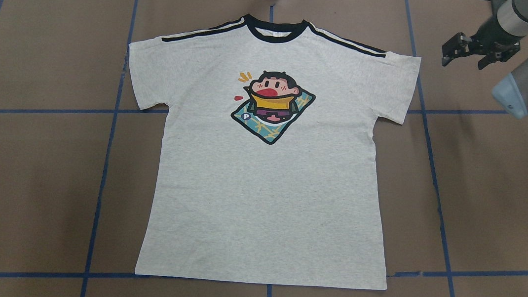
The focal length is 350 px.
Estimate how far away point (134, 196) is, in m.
0.818
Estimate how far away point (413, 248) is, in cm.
78.5
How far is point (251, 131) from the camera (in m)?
0.873
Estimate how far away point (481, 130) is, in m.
0.891
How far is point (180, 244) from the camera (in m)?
0.774
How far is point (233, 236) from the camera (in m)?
0.785
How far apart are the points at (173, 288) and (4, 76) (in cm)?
73.8
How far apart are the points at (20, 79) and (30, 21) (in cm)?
19.1
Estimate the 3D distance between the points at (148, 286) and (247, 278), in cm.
21.4
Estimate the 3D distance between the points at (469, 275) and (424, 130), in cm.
35.2
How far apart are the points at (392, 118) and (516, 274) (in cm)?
44.3
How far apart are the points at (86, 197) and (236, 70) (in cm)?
48.9
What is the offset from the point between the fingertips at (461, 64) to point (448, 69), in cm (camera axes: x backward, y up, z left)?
-11.9, 1.6, -2.6
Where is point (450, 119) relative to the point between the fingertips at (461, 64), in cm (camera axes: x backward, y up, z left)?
-6.7, -12.6, -0.6
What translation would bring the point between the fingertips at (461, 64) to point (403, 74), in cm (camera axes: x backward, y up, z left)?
-11.5, 0.2, 9.7
